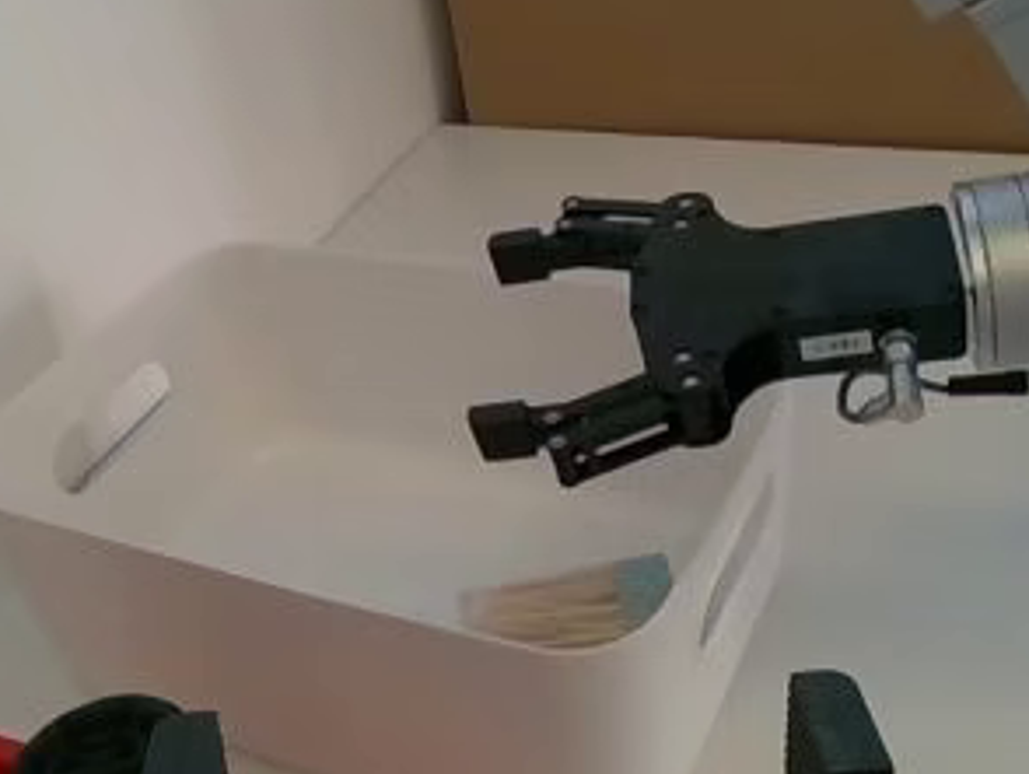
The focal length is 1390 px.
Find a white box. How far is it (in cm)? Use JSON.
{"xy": [323, 618], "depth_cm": 44.7}
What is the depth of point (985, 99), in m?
0.824
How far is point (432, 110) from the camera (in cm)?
99.9
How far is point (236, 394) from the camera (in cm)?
67.7
